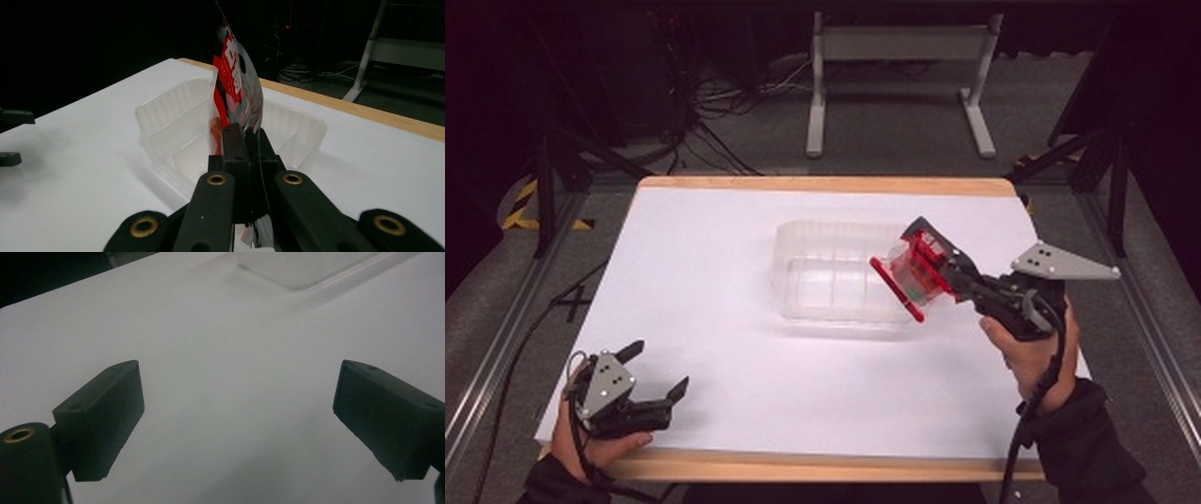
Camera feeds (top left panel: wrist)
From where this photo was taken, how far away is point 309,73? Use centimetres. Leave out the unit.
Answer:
187.6
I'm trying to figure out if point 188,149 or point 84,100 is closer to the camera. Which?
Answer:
point 188,149
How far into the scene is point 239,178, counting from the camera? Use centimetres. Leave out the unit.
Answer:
7.7
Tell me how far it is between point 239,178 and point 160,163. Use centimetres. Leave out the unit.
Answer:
25.8
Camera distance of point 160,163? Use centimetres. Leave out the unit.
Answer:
31.6
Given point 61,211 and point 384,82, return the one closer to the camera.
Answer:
point 61,211
